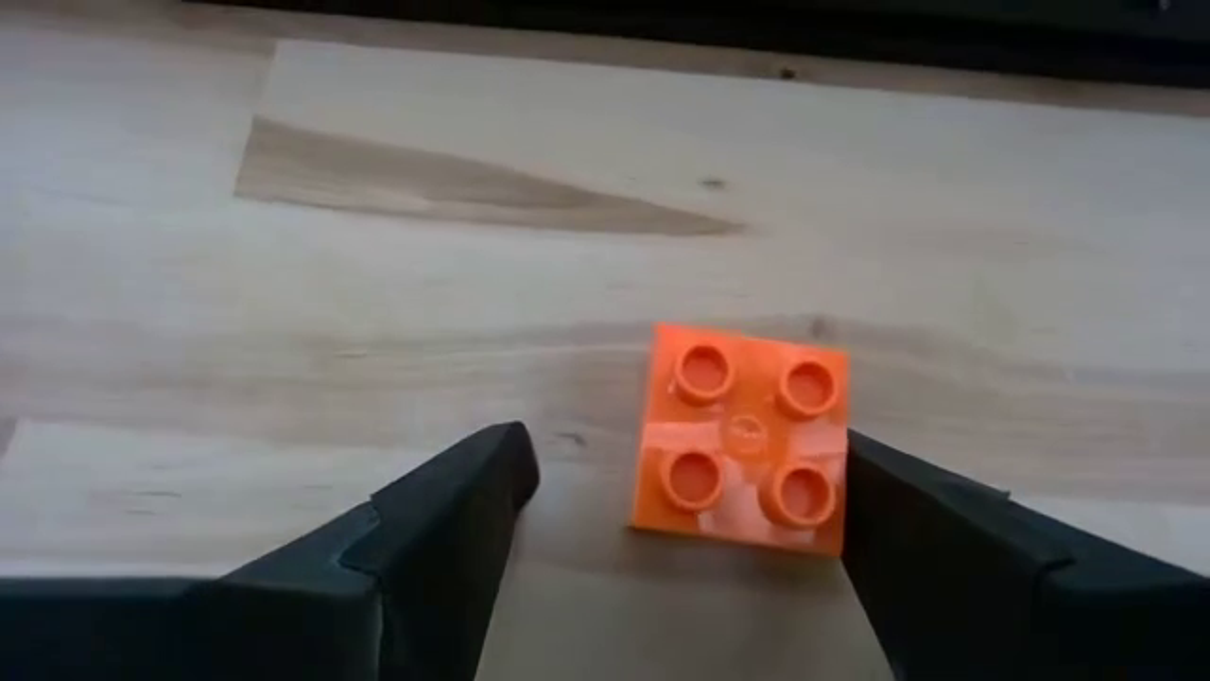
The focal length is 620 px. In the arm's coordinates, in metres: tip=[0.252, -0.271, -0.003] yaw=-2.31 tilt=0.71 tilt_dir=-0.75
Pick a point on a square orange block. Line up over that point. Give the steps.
Square orange block: at (743, 439)
Going straight down, the gripper lands at: (676, 446)
Gap right in the picture: about 0.008 m
Gap up in the picture: about -0.002 m
Picture right, in the arm's axes = (cos(yaw), sin(yaw)) = (cos(-2.31), sin(-2.31)) = (-0.674, -0.739)
Picture up, in the arm's axes = (-sin(yaw), cos(yaw)) = (0.739, -0.674)
Move = gap right * picture right + gap up * picture up = 0.008 * (-0.674, -0.739) + (-0.002) * (0.739, -0.674) = (-0.007, -0.005) m
Target = tip + move = (0.252, -0.271) + (-0.007, -0.005) = (0.245, -0.276) m
Distance to move = sqrt((-0.007)^2 + (-0.005)^2) = 0.009 m
Lined up before moving (within 0.02 m)? 0.009 < 0.02, so yes
